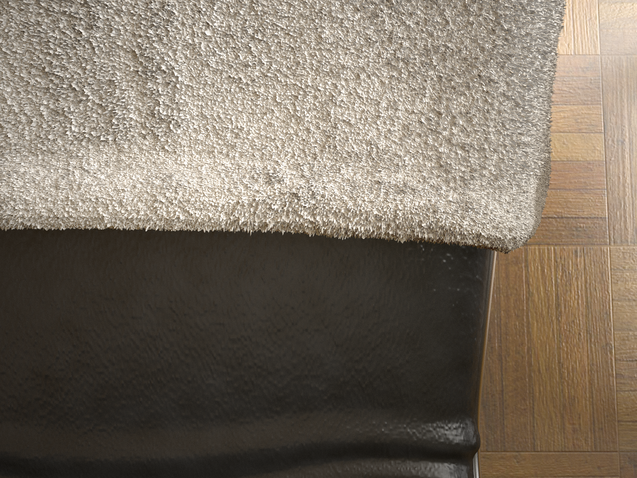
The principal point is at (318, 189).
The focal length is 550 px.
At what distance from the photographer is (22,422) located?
0.38 metres

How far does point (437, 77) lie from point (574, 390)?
1.93 ft

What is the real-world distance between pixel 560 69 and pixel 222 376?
62 centimetres

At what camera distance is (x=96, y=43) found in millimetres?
288

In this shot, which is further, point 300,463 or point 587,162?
point 587,162

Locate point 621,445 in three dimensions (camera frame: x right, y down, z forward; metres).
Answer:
(0.39, 0.33, 0.70)

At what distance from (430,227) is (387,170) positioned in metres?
0.04

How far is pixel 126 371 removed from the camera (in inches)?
14.6

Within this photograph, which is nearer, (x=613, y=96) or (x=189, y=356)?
(x=189, y=356)

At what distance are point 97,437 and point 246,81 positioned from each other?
274 millimetres

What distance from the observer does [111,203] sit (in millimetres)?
306

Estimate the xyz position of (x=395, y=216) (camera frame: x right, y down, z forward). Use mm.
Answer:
(43, 15, 308)

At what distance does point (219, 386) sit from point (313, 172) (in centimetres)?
17

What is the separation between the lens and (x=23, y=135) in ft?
0.99

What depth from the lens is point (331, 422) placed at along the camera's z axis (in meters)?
0.38

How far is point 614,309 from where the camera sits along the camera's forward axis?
0.72 m

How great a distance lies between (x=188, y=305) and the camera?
356mm

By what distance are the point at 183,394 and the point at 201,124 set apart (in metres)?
0.19

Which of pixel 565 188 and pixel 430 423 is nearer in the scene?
pixel 430 423

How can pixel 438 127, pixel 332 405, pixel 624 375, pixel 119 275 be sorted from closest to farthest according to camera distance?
pixel 438 127
pixel 119 275
pixel 332 405
pixel 624 375

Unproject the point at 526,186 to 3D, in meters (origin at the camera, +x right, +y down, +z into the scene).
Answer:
(0.12, 0.00, 0.32)

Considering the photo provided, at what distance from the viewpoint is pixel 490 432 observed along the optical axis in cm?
70

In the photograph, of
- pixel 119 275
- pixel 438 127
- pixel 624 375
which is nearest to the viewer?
pixel 438 127
